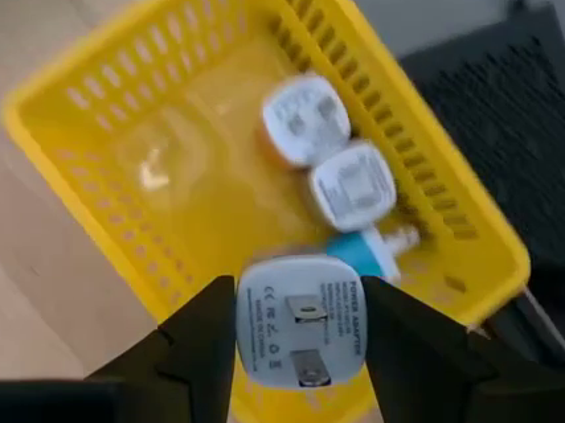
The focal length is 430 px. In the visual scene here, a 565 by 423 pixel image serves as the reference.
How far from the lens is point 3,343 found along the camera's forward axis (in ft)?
0.588

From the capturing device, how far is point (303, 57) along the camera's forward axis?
0.184 metres

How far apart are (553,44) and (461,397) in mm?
575

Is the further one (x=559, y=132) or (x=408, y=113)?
(x=559, y=132)

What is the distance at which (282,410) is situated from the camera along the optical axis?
15.6 cm

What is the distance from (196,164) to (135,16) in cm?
7.1

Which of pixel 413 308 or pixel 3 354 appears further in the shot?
pixel 3 354

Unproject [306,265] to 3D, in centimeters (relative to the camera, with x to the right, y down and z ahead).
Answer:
(0.5, 1.2, 9.5)

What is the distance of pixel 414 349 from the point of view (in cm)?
7.5

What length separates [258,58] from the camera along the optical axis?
0.194 metres

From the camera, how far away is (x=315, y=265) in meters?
0.095

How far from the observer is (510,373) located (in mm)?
62

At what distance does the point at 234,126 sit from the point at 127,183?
5.4 centimetres

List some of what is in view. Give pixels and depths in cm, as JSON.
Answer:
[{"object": "bin", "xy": [160, 152], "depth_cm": 18.8}, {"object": "metal prong", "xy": [312, 369], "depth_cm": 9.5}, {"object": "white plug adapter", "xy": [301, 327], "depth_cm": 9.5}]

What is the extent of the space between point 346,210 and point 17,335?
0.152 metres

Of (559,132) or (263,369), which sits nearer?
(263,369)

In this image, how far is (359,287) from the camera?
0.312 ft

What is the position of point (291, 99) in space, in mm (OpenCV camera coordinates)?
(3, -41, 161)
